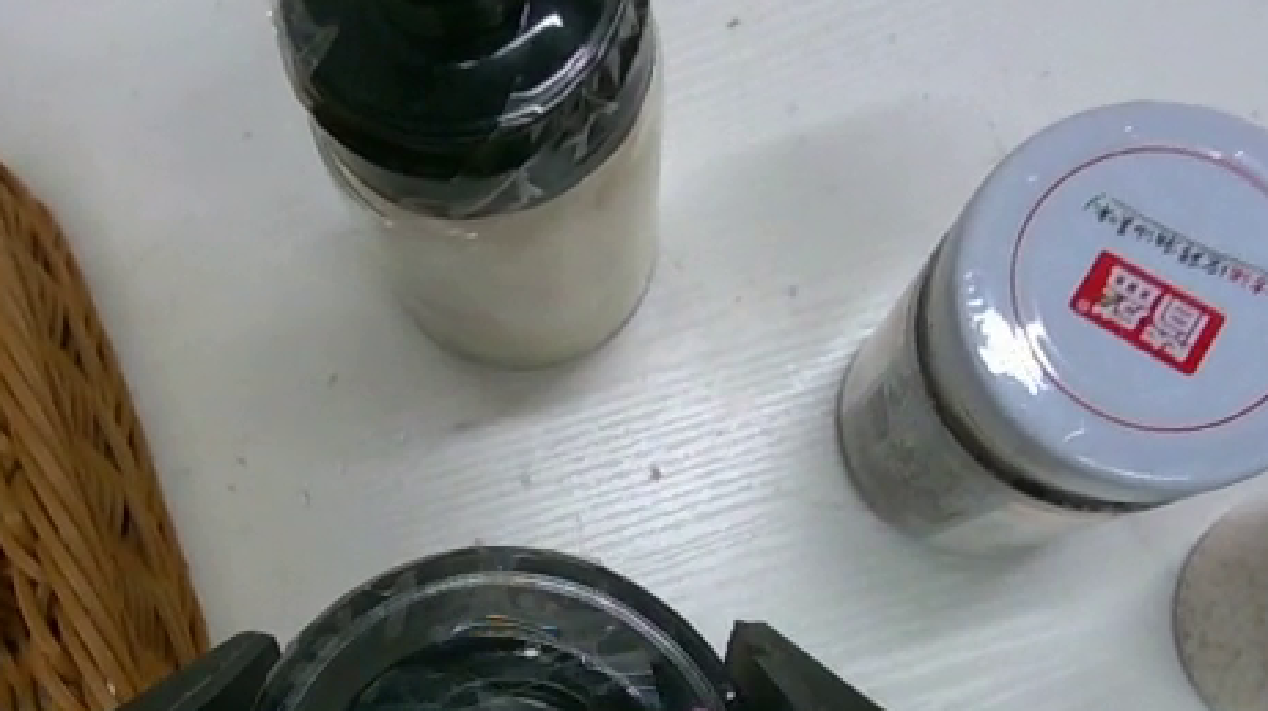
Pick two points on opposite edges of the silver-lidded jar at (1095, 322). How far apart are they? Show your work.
True size ≈ 6.0 cm
Endpoints: (1039, 133), (1150, 507)
Size in the image = √((1150 − 1039)² + (507 − 133)²) = 390 px
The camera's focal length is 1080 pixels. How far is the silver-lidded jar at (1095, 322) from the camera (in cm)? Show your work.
Distance from the camera = focal length × true size / size in the image = 1080 × 6.0 / 390 = 16.6 cm
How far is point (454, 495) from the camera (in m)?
0.26
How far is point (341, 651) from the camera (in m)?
0.12
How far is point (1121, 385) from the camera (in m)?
0.16
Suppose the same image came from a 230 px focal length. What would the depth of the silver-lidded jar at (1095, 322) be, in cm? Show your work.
Distance from the camera = focal length × true size / size in the image = 230 × 6.0 / 390 = 3.5 cm
